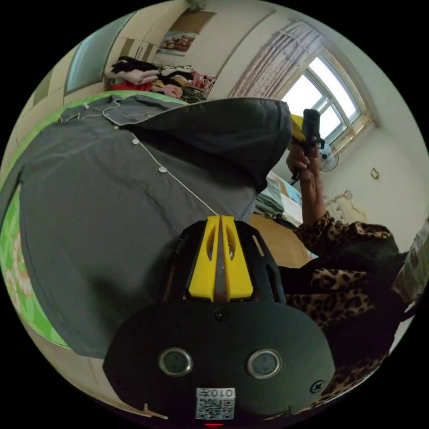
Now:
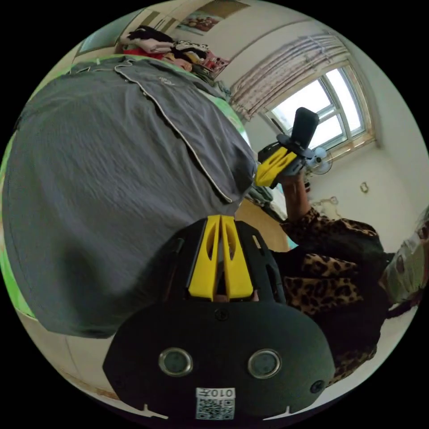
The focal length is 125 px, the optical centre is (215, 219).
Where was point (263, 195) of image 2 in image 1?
[273, 207]
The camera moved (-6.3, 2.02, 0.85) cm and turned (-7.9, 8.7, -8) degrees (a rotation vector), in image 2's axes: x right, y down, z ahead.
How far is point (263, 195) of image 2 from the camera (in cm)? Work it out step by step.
Same point in image 1: (273, 207)
Lens distortion: small
With the camera's turn undone = (273, 207) rotated by (7.9, -8.7, 8) degrees = (254, 197)
Shift in x = 254 - 263 = -9 px, too small to triangulate
Depth by eye: about 94.9 cm
